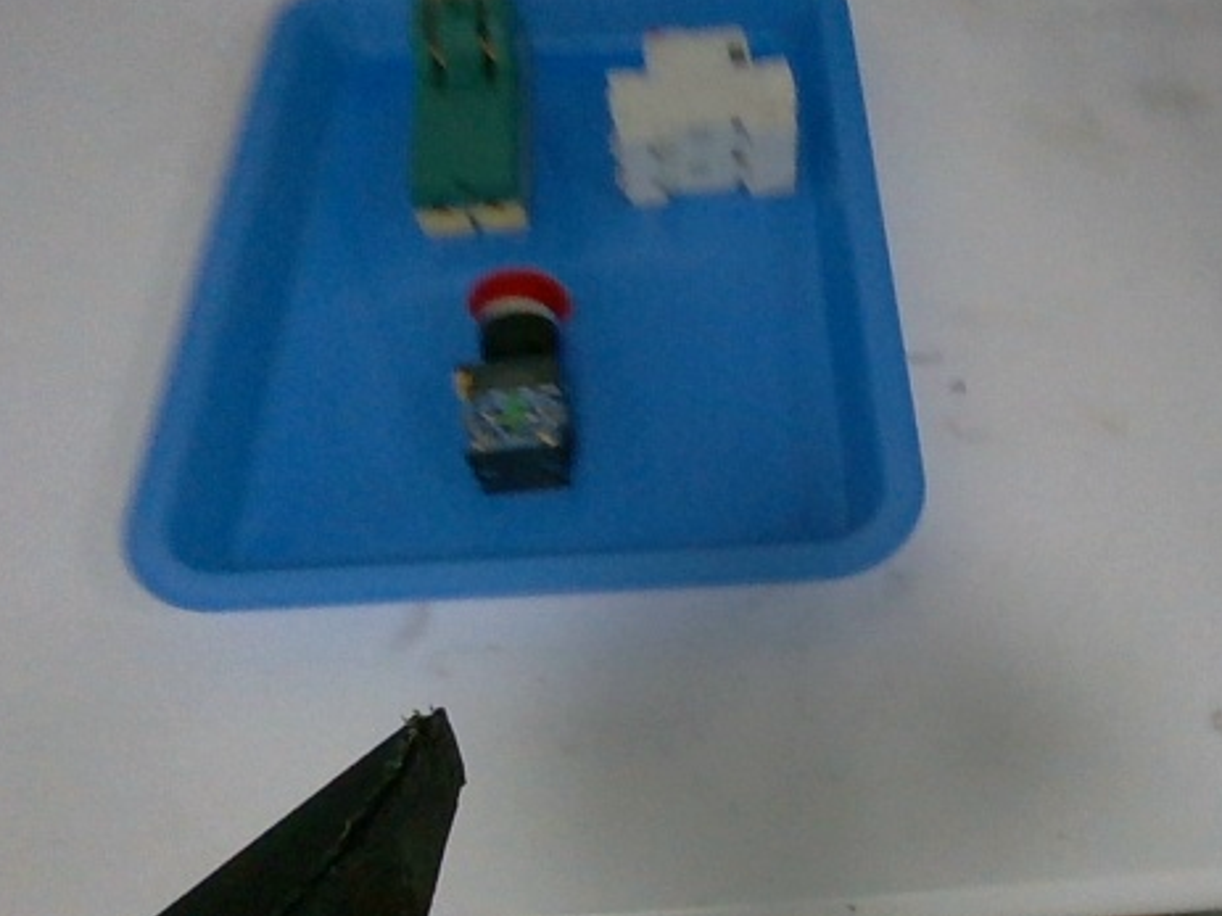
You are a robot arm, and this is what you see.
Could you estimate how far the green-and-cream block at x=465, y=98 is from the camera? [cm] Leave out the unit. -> 42.5
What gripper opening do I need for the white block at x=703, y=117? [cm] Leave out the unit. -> 7.3
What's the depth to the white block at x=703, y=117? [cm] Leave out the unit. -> 41.2
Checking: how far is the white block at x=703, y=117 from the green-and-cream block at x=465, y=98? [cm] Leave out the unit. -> 9.9
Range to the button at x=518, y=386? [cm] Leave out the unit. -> 34.8
